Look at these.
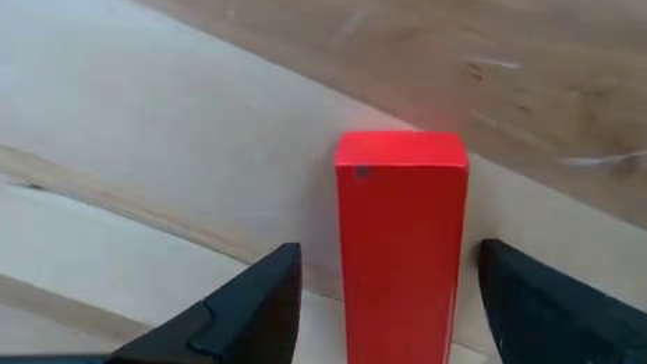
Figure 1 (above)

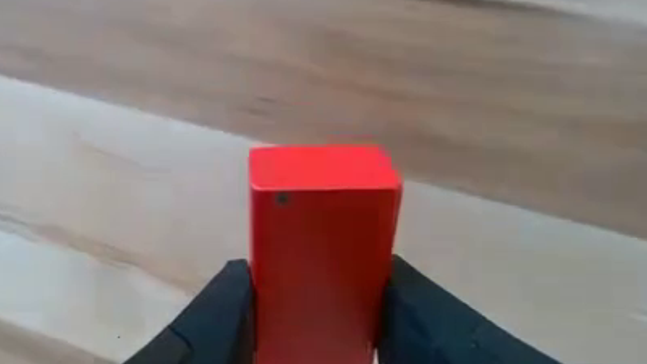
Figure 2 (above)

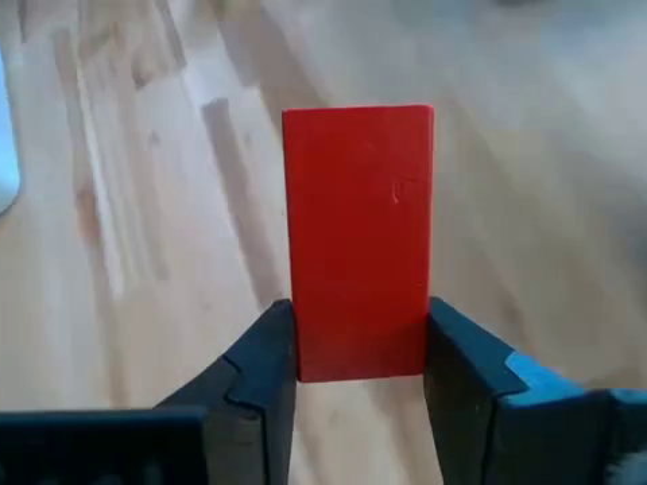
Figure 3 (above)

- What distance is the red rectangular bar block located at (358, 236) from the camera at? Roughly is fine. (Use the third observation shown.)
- About 9 centimeters
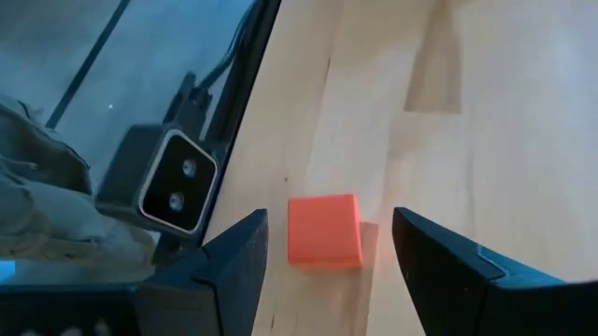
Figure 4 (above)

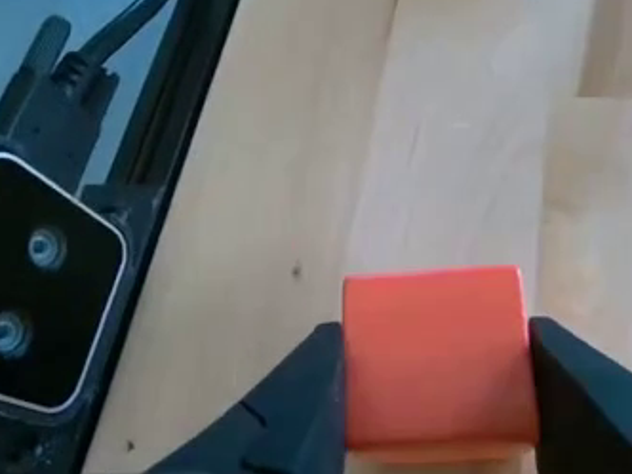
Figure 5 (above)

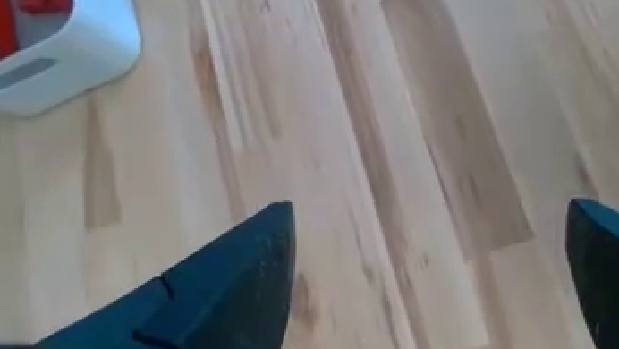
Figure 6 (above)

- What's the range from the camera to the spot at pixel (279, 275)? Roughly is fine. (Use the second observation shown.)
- About 9 centimeters
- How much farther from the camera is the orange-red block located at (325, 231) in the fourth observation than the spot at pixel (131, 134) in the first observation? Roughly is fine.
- 3 centimeters
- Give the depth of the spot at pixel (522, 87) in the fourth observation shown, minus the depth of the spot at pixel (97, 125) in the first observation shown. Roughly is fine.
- 8 centimeters
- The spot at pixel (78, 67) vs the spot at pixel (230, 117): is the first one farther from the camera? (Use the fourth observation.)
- Yes
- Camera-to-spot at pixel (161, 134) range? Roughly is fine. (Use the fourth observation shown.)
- About 14 centimeters
